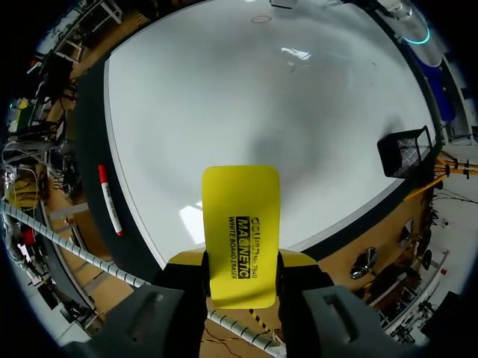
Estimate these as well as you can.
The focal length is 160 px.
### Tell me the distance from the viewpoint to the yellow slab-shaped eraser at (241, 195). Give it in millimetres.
Roughly 92 millimetres.

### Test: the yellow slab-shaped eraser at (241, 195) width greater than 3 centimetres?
yes

